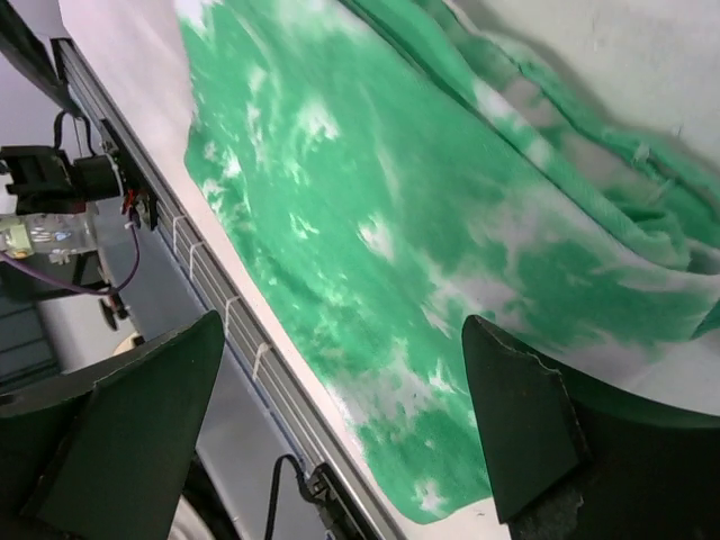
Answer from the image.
Compared with the fingertips, the green fabric located at (401, 173) sits off to the side by 2.1 centimeters right.
Along where the gripper points, the separation between its tips and the green fabric located at (401, 173) is 5.5 centimeters.
